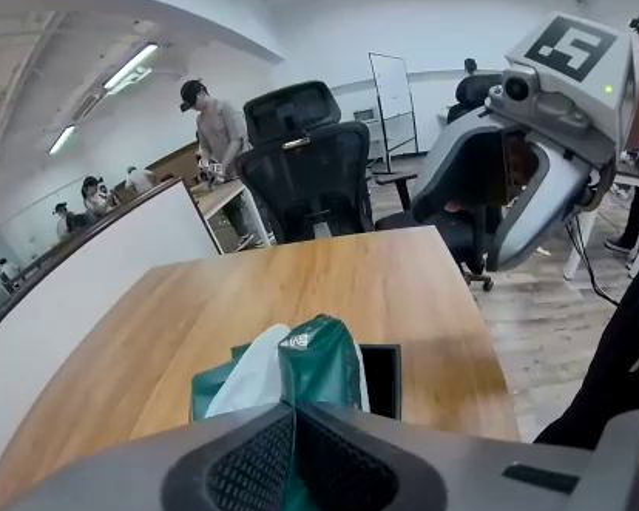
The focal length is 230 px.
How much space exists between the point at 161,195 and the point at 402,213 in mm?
1234

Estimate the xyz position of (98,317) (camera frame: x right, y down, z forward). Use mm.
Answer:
(-753, 194, 570)

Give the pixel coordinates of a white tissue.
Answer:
[249,369]

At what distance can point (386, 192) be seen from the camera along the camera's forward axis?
2.98 meters

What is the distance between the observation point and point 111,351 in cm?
42.6

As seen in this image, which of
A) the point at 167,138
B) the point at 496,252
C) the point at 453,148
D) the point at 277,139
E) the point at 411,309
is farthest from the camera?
the point at 167,138

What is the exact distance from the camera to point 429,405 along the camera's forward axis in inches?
9.19

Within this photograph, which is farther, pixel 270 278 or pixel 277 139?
pixel 277 139

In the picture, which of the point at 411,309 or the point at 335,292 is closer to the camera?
the point at 411,309

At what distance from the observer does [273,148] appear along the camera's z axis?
31.84 inches

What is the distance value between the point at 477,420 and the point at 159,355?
549mm

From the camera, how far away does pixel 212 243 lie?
125.7 cm

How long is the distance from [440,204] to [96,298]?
0.96 m

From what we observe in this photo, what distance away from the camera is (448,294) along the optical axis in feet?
1.24

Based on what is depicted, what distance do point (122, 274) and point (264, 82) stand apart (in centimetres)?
429.8

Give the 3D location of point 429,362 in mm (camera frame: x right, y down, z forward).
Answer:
(152, 139, 282)

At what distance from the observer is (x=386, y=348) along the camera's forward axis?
0.21 m

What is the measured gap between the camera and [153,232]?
2.836 ft
